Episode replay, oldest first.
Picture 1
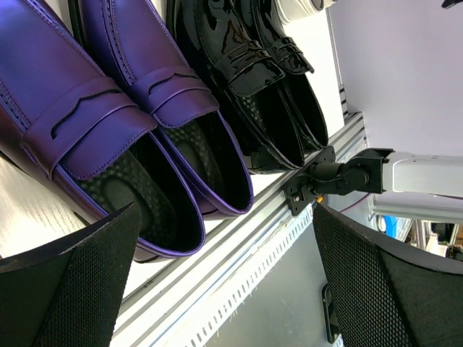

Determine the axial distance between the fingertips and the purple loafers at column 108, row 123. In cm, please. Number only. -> 8.1
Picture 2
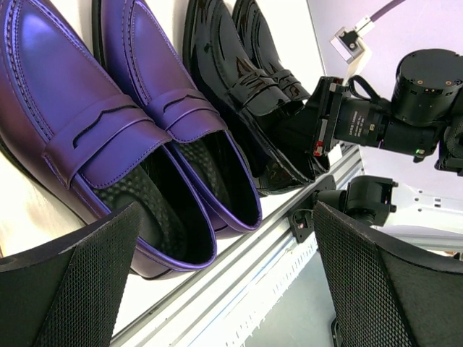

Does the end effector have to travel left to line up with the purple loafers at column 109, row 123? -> yes
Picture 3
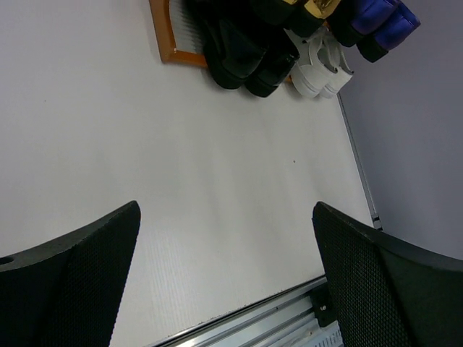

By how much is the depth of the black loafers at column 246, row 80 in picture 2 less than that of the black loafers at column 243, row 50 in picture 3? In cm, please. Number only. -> 10.3
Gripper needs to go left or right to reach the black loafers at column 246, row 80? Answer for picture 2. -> right
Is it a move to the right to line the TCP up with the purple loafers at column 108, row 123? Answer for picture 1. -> no
